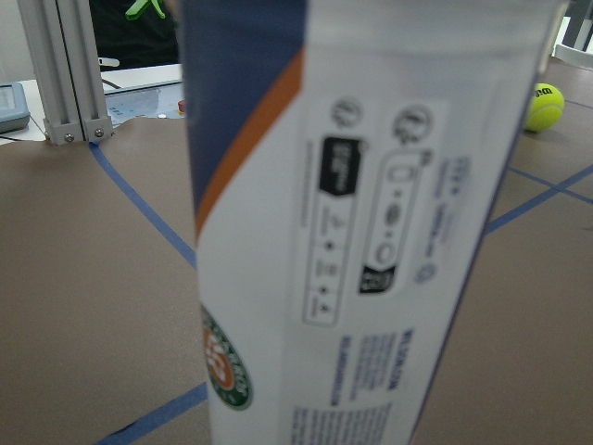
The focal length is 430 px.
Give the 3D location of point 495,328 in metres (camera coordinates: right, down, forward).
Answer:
(0.136, 0.072, 0.295)

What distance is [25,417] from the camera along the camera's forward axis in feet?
0.719

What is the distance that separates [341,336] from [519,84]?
5.5 centimetres

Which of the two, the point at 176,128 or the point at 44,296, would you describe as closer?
the point at 44,296

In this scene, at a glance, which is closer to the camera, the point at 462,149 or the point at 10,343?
the point at 462,149

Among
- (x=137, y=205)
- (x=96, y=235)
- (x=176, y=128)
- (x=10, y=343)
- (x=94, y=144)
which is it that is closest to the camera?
(x=10, y=343)

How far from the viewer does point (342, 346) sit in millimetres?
88

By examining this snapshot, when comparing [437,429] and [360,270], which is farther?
[437,429]

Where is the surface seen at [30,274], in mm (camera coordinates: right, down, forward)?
(-192, 37, 310)

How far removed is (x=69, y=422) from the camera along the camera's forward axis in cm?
21.9

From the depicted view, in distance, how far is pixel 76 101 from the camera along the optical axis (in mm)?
478

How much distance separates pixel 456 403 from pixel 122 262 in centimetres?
24.9

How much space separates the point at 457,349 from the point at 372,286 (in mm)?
227

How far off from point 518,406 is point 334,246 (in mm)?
230

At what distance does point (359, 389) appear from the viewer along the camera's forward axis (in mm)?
96

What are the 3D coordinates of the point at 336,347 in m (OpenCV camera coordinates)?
(0.008, 0.025, 0.088)

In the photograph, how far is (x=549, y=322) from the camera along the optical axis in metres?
0.303

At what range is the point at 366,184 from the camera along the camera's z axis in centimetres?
6.8

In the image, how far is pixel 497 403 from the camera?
0.245m

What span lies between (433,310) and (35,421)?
0.223 m

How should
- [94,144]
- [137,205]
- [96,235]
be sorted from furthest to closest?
[94,144], [137,205], [96,235]

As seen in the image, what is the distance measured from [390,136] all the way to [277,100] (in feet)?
0.058

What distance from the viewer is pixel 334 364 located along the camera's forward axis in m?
0.091
